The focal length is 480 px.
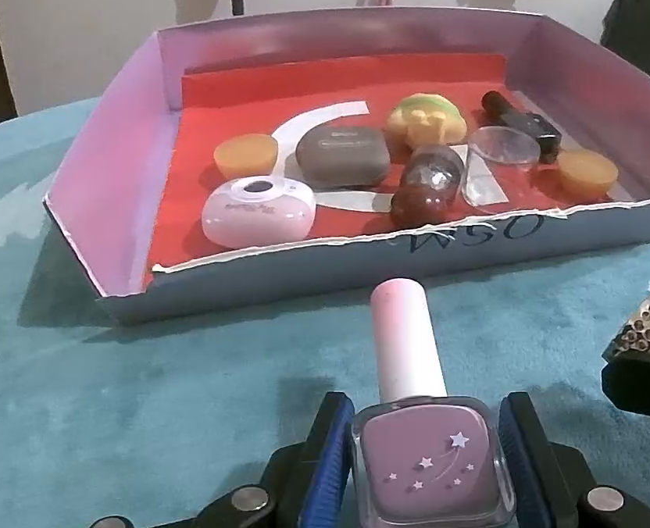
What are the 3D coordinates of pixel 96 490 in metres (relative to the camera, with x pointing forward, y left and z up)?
(0.146, 0.086, -0.077)

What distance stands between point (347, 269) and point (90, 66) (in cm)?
128.3

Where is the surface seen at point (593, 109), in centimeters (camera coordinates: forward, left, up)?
(29.9, -19.0, 11.6)

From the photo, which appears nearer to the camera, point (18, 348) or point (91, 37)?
point (18, 348)

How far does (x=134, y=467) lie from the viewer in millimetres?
152

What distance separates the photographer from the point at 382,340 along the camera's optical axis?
0.130 metres

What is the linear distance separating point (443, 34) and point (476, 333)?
0.265 meters

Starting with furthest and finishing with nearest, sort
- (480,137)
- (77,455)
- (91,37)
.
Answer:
(91,37) → (480,137) → (77,455)

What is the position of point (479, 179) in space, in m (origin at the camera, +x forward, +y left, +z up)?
(0.266, -0.088, 0.050)

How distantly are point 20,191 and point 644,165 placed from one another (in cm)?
42.5

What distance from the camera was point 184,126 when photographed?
0.329m

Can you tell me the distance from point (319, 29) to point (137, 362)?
267 millimetres

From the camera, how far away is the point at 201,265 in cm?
16.8

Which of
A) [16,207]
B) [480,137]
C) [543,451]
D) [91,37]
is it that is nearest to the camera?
[543,451]

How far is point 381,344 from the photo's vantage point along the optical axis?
130 millimetres

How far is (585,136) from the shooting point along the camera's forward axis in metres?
0.311

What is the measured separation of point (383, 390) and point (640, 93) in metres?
0.265

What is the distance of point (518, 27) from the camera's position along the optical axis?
1.129 ft

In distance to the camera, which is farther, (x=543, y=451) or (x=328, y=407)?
(x=328, y=407)

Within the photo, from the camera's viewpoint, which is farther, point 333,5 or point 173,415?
point 333,5

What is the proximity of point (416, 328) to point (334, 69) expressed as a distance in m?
0.271

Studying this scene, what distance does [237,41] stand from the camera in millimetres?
329

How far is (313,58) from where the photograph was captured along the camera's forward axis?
345mm
